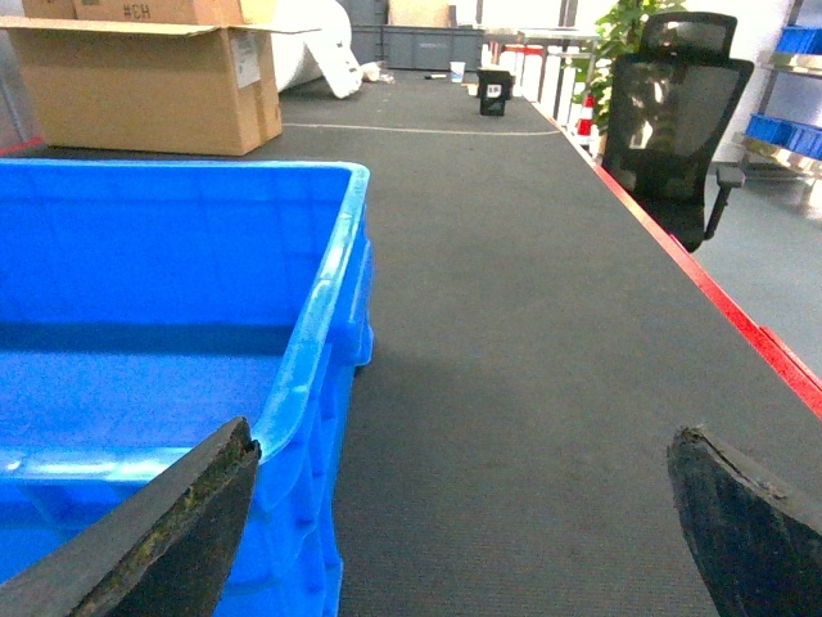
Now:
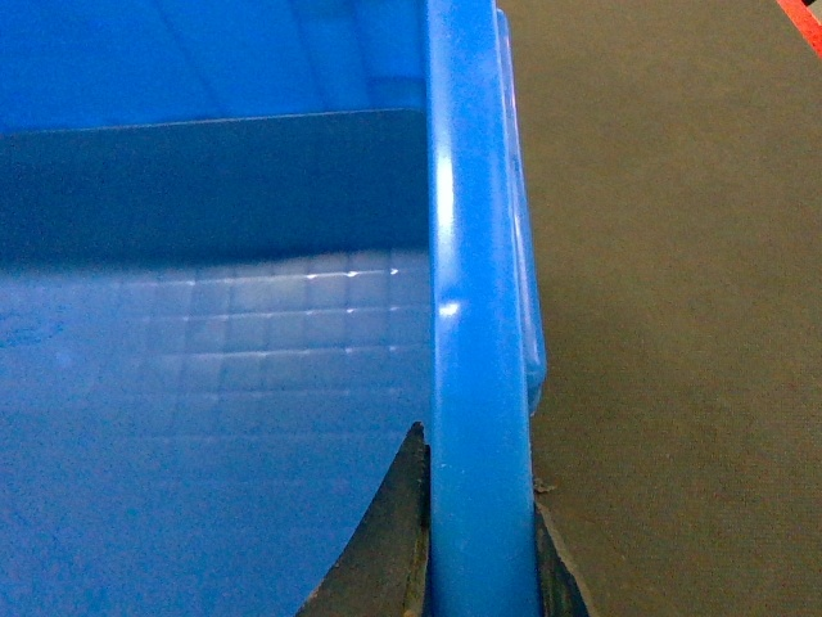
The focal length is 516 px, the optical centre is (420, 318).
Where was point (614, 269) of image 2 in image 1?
[519, 364]
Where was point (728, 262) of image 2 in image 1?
[609, 363]
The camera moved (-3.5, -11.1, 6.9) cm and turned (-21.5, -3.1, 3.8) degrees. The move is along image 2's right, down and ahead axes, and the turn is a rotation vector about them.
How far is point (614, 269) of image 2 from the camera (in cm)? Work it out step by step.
Match in image 1: (519, 364)
Lens distortion: small
With the camera's turn undone = (519, 364) rotated by (21.5, 3.1, -3.8) degrees = (550, 157)
Disparity in y = 157 - 269 = -112 px
Pixels from centre = 157 - 318 = -161 px
Depth = (focal length * move down - pixels from centre * move ahead) / disparity = (516 * (-11.1) - (-161) * 6.9) / (-112) = (-5727.6 - (-1110.9)) / (-112) = -4616.7 / (-112) = 41.2 cm
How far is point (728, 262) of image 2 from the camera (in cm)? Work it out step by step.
Match in image 1: (609, 363)
Lens distortion: small
With the camera's turn undone = (609, 363) rotated by (21.5, 3.1, -3.8) degrees = (647, 149)
Disparity in y = 149 - 262 = -113 px
Pixels from centre = 149 - 318 = -169 px
Depth = (focal length * move down - pixels from centre * move ahead) / disparity = (516 * (-11.1) - (-169) * 6.9) / (-113) = (-5727.6 - (-1166.1)) / (-113) = -4561.5 / (-113) = 40.4 cm
